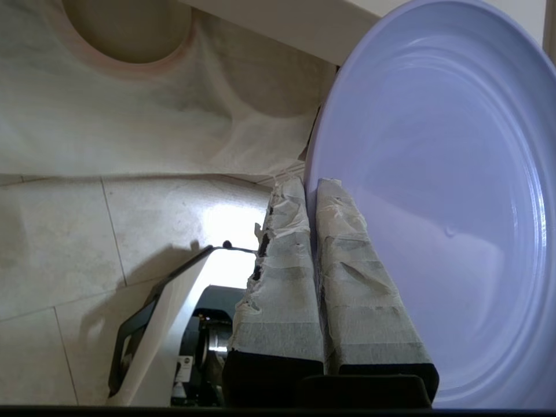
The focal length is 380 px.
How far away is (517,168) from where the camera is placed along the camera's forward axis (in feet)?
0.667

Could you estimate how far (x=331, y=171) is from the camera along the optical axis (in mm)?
152

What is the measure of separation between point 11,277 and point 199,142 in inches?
24.45

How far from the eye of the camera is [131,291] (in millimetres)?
1030

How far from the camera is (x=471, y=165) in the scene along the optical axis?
19.3cm

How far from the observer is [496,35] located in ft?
0.583

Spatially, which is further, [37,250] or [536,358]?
[37,250]

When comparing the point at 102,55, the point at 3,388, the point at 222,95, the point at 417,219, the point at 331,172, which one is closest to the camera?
the point at 331,172

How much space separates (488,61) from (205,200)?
979 mm

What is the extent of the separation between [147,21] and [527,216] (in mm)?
620

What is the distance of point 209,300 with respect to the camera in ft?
2.829

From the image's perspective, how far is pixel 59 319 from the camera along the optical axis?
95.3 cm

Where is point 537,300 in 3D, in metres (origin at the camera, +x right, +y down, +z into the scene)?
(0.140, 0.050, 0.198)

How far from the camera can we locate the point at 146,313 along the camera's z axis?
32.18 inches

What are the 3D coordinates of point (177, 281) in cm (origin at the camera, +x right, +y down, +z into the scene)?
(-22.3, 16.2, 83.9)

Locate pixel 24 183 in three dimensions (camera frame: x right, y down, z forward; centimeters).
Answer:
(-62.8, -6.3, 92.8)

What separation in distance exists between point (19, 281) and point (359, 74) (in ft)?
3.423

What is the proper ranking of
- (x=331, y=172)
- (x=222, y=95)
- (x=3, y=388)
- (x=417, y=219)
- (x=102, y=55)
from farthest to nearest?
(x=3, y=388), (x=222, y=95), (x=102, y=55), (x=417, y=219), (x=331, y=172)

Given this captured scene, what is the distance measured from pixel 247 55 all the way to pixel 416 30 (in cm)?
56.3

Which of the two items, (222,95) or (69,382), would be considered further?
(69,382)

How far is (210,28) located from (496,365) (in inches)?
25.55

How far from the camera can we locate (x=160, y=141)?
0.687m

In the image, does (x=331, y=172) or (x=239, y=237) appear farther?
(x=239, y=237)
